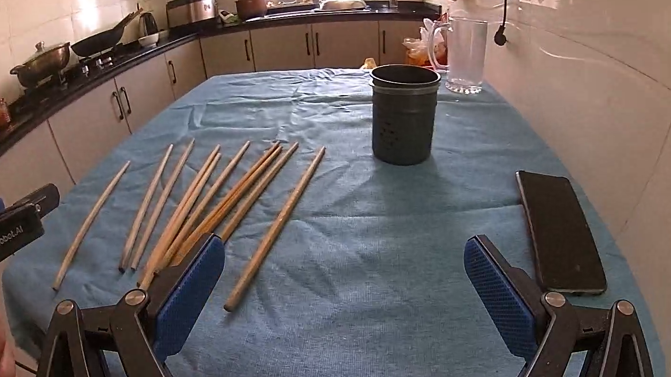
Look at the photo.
the dark holder located at (x=404, y=114) grasp width = 7cm.
the dark holder located at (x=404, y=114) vs the whole table located at (x=397, y=369) closest = The whole table.
the phone located at (x=560, y=232) depth estimate = 21cm.
